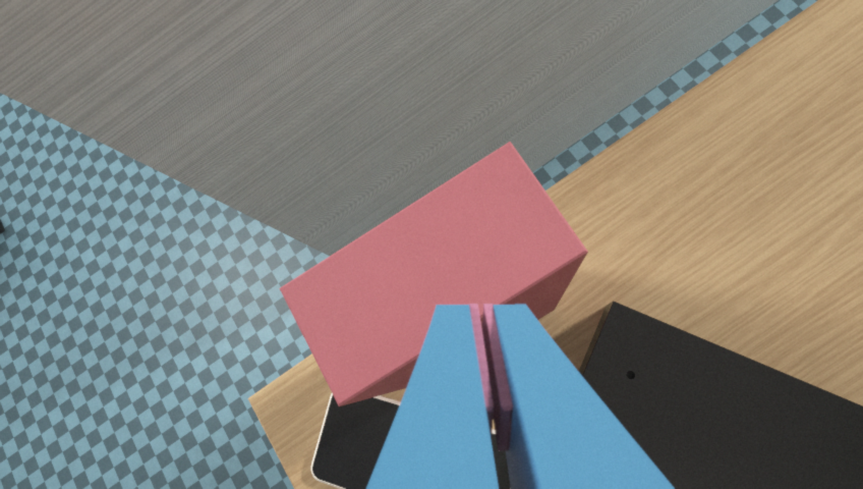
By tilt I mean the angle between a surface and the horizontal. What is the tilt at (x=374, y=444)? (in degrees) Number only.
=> 0
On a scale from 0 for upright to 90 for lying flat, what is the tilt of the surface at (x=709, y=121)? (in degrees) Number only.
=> 90
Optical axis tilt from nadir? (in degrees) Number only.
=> 16
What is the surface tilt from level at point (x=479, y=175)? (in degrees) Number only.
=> 0
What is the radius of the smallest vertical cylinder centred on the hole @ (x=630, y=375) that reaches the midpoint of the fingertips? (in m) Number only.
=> 0.08
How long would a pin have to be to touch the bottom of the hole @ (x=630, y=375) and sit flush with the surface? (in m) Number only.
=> 0.01
